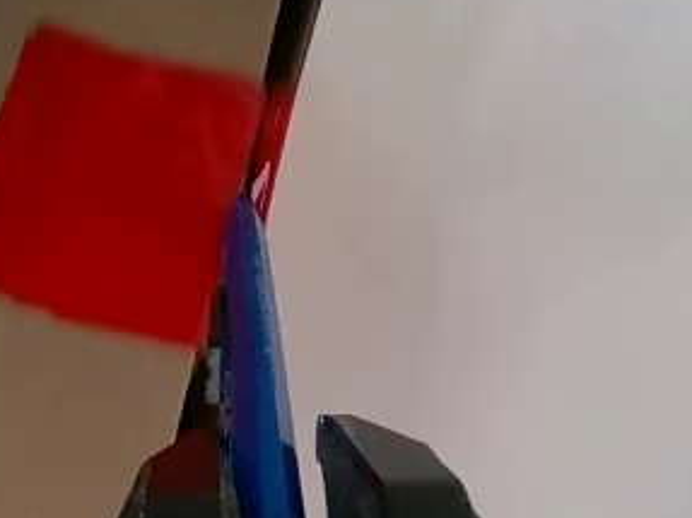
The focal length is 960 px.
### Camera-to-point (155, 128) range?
133 mm

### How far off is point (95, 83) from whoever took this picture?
132 mm

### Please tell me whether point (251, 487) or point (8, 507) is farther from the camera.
point (8, 507)

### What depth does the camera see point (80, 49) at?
132 mm

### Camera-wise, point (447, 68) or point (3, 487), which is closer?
point (3, 487)

